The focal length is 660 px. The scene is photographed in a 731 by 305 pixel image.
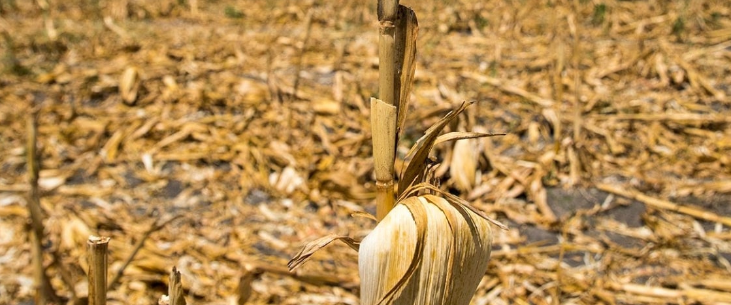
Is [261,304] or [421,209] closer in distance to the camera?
[421,209]

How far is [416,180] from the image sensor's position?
0.62 meters

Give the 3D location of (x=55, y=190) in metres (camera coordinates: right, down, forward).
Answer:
(-1.44, 0.18, 3.11)

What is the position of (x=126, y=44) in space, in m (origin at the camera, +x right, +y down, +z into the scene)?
(-2.00, -0.90, 5.60)

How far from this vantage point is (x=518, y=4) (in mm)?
7931

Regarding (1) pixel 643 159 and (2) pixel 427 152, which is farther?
(1) pixel 643 159

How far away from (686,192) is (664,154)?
42cm

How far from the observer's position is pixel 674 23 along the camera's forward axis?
239 inches

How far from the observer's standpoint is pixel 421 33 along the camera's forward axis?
6404mm

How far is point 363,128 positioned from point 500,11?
4.47 m

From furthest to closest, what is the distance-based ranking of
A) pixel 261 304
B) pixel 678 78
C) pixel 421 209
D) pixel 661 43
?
pixel 661 43 → pixel 678 78 → pixel 261 304 → pixel 421 209

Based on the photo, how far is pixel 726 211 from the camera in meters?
2.80

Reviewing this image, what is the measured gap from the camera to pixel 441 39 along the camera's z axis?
20.2ft

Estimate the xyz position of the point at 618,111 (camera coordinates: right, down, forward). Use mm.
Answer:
(1512, -243, 3862)

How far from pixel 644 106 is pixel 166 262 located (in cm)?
290

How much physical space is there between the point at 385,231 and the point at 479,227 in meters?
0.10

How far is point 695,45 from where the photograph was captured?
5676 mm

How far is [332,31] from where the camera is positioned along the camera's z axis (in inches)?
264

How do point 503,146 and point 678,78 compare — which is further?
point 678,78

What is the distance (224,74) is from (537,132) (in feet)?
7.44

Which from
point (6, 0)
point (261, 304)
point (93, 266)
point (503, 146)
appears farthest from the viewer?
point (6, 0)

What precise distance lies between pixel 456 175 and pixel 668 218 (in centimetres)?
93

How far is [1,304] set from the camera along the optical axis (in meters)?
2.27
